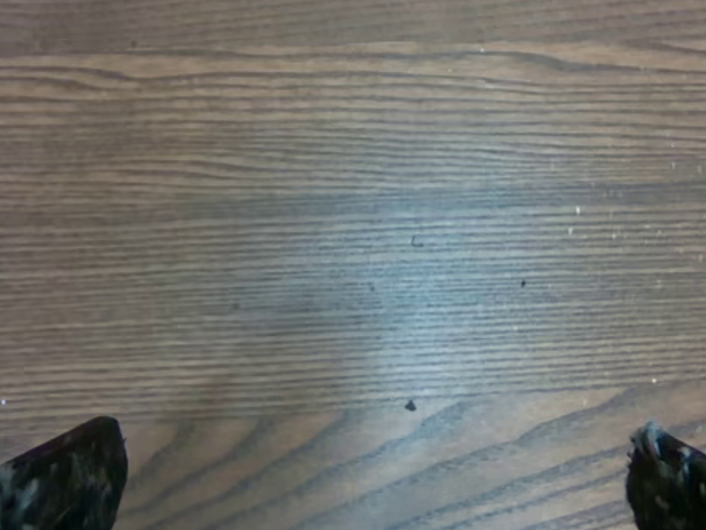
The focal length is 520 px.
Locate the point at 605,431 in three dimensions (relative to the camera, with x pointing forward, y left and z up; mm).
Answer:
(209, -105, -69)

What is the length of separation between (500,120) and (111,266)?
18.0 cm

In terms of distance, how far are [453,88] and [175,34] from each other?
129 mm

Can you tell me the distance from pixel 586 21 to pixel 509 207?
10.6 centimetres

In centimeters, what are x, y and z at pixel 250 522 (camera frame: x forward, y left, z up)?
(19.9, 3.9, -9.8)

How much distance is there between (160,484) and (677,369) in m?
0.22

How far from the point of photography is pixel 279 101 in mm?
234

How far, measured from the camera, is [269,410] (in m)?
0.21

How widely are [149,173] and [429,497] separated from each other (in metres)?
0.18

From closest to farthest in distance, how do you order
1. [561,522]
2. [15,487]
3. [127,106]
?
[15,487] < [561,522] < [127,106]

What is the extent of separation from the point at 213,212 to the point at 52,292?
0.07 m

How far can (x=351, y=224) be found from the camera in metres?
0.22

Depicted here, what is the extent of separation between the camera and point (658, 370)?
214 mm

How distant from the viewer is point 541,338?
8.49 inches

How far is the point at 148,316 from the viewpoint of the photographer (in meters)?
0.21

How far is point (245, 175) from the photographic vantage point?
0.23 m

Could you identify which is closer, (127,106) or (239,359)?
(239,359)

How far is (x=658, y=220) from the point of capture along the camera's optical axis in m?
0.23

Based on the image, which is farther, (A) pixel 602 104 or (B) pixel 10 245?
(A) pixel 602 104

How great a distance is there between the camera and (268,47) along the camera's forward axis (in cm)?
23.9

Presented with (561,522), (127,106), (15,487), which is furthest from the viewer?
(127,106)

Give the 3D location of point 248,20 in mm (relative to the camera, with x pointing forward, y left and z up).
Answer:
(242, 47, 113)

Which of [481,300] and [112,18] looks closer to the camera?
[481,300]
